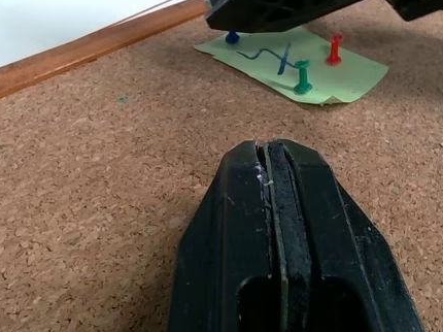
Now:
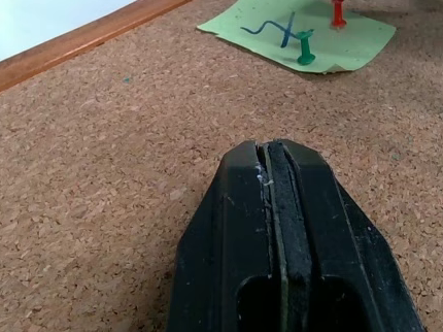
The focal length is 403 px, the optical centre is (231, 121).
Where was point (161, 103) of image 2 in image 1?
[157, 125]
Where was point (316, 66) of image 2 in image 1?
[313, 96]
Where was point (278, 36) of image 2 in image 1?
[275, 64]
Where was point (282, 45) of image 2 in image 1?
[279, 73]
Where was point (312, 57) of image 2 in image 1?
[309, 86]
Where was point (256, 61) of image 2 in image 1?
[252, 87]
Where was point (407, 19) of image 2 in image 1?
[398, 54]
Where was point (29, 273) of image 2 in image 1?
[17, 305]
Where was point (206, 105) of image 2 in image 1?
[204, 130]
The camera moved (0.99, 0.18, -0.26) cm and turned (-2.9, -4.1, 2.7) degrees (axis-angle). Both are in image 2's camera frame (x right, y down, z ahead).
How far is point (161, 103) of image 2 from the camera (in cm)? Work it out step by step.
Same point in image 1: (157, 125)
Lens distortion: small
Corrected for the turn = (157, 125) rotated by (2.9, 4.1, -2.7) degrees = (186, 107)
Disparity in x = 186 - 161 = 25 px
Pixels from centre = 186 - 231 = -45 px
Depth = (focal length * move right - pixels from centre * move ahead) / disparity = (403 * 0.99 - (-45) * (-0.26)) / 25 = (398.97 - 11.7) / 25 = 387.27 / 25 = 15.5 cm
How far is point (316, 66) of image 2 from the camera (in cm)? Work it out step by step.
Same point in image 1: (313, 96)
Lens distortion: small
Corrected for the turn = (313, 96) rotated by (2.9, 4.1, -2.7) degrees = (342, 70)
Disparity in x = 342 - 316 = 26 px
Pixels from centre = 342 - 231 = 111 px
Depth = (focal length * move right - pixels from centre * move ahead) / disparity = (403 * 0.99 - 111 * (-0.26)) / 26 = (398.97 - (-28.86)) / 26 = 427.83 / 26 = 16.5 cm
